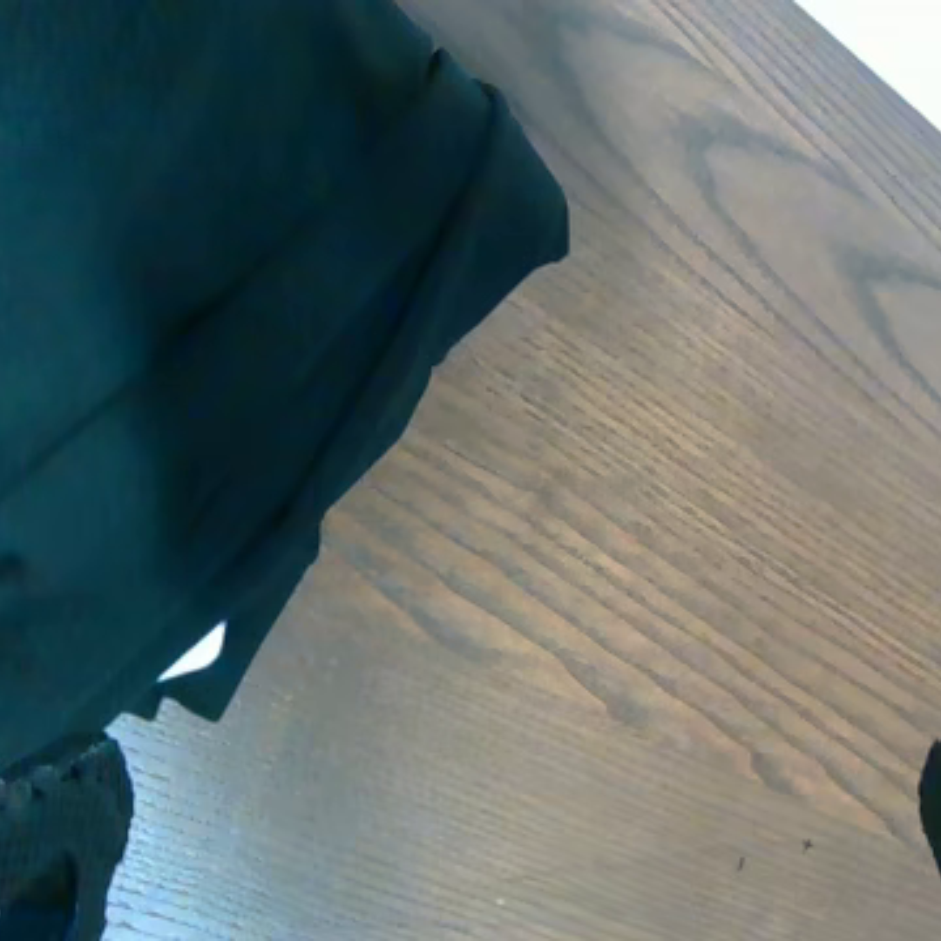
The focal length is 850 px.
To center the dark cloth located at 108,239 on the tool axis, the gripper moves 9.8 cm to the left and 3.4 cm up.
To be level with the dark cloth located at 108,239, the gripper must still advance 12.9 cm.
